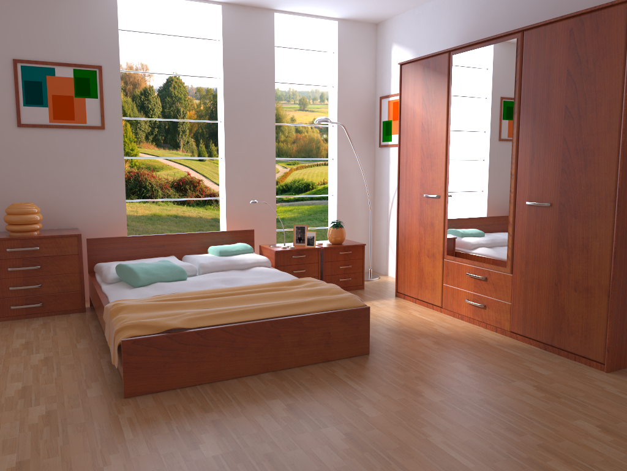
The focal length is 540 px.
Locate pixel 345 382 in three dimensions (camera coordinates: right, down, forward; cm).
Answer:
(17, 78, 287)

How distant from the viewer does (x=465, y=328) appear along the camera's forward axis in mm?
3834

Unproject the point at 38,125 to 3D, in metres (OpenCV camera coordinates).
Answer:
(-2.19, -0.87, 4.32)

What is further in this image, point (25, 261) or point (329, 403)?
point (25, 261)

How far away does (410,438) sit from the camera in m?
2.28

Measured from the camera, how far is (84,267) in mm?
4601

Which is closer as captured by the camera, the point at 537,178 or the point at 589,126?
the point at 589,126

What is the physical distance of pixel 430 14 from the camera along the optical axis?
4859 mm

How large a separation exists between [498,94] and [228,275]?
2.32 m

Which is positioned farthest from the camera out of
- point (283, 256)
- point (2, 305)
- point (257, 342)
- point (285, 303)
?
point (283, 256)

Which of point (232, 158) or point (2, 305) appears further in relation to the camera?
point (232, 158)

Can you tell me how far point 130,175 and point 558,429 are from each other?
223 inches

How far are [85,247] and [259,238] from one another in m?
1.57

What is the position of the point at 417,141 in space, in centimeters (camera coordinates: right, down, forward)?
(84, -75, 439)

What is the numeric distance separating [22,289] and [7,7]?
215cm

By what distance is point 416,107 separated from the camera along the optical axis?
14.3 feet

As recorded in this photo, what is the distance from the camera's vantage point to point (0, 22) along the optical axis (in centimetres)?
414

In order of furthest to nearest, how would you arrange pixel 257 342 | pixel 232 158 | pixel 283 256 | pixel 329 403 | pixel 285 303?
pixel 232 158
pixel 283 256
pixel 285 303
pixel 257 342
pixel 329 403

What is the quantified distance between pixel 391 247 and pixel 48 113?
337 centimetres

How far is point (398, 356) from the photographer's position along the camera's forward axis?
3.28 meters

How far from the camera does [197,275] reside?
4.23m

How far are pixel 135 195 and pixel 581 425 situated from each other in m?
5.66

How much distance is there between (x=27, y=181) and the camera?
4.34 metres
